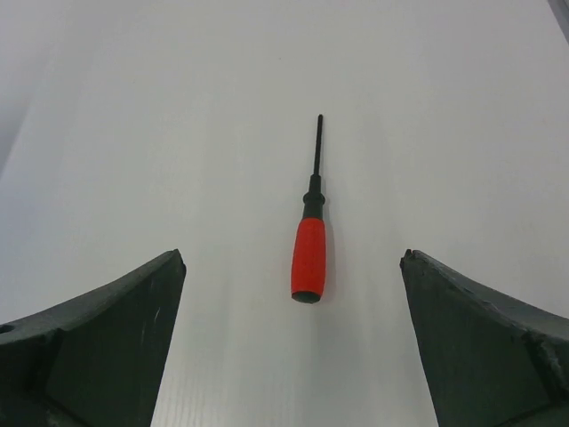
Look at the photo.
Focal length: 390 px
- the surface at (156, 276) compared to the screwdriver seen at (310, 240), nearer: the surface at (156, 276)
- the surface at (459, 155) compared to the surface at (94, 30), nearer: the surface at (459, 155)
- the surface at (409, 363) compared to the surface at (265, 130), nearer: the surface at (409, 363)
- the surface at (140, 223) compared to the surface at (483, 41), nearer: the surface at (140, 223)
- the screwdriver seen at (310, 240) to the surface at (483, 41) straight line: 27.0 cm
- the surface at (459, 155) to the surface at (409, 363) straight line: 16.6 cm
